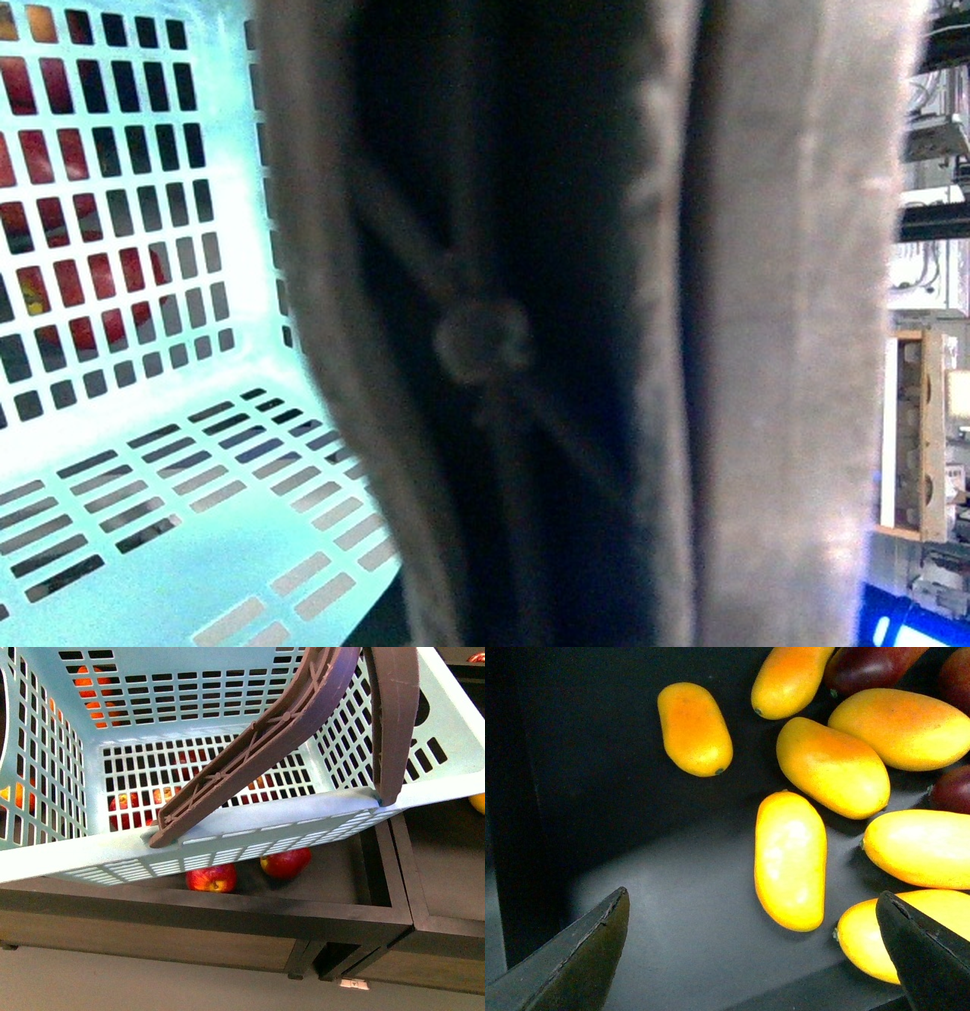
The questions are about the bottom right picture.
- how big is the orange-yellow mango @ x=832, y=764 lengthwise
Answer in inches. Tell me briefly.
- Somewhere around 4.5 inches.
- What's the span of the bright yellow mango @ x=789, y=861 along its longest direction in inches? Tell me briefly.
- close to 4.5 inches
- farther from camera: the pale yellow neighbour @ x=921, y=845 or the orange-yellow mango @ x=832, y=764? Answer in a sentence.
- The orange-yellow mango is deeper.
